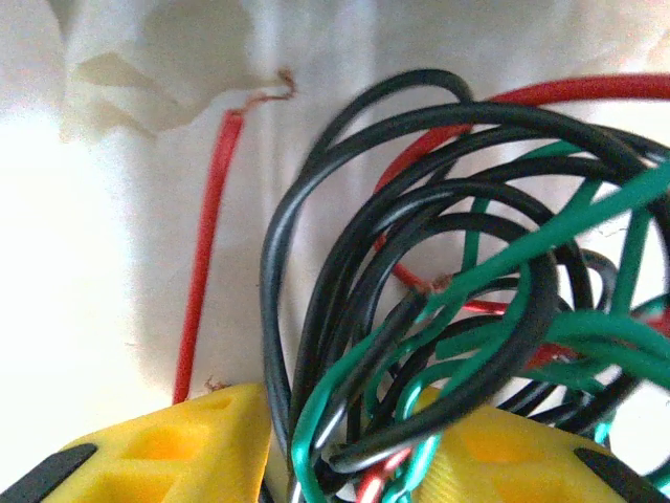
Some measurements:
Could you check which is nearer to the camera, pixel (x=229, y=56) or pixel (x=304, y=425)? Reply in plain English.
Out of pixel (x=229, y=56) and pixel (x=304, y=425), closest to the camera is pixel (x=304, y=425).
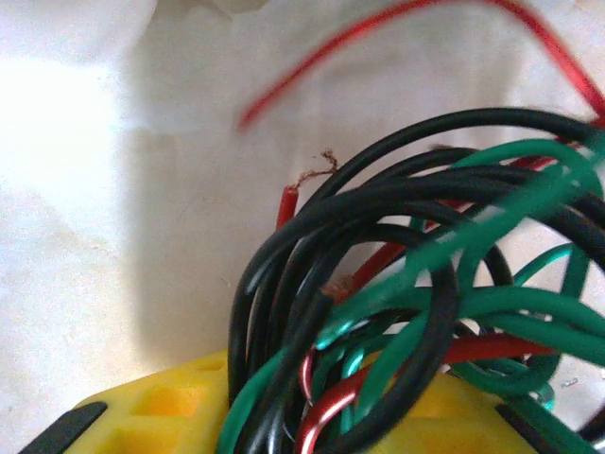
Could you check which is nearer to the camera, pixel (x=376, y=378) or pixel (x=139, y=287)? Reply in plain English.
Out of pixel (x=376, y=378) and pixel (x=139, y=287), closest to the camera is pixel (x=376, y=378).
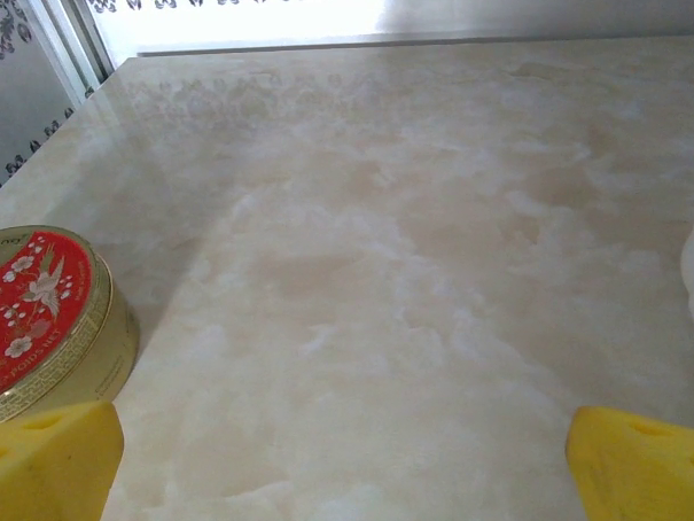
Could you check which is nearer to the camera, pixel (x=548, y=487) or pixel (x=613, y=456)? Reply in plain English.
Out of pixel (x=548, y=487) and pixel (x=613, y=456), closest to the camera is pixel (x=613, y=456).
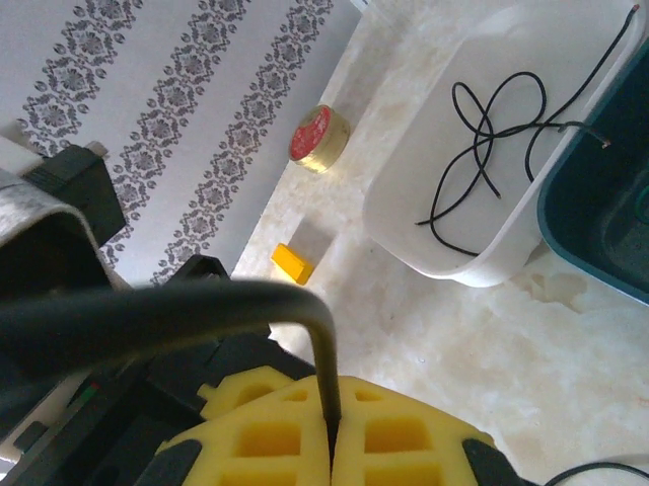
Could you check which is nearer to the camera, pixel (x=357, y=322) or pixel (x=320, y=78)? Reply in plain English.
Out of pixel (x=357, y=322) and pixel (x=320, y=78), closest to the camera is pixel (x=357, y=322).
